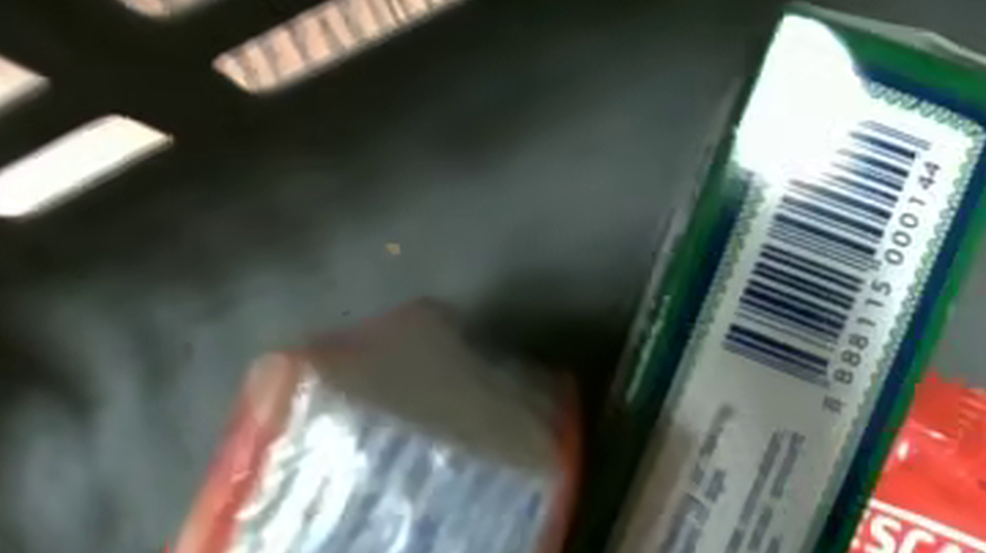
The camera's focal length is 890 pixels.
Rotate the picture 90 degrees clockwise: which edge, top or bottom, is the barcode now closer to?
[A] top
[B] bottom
B

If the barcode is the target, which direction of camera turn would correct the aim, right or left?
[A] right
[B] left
A

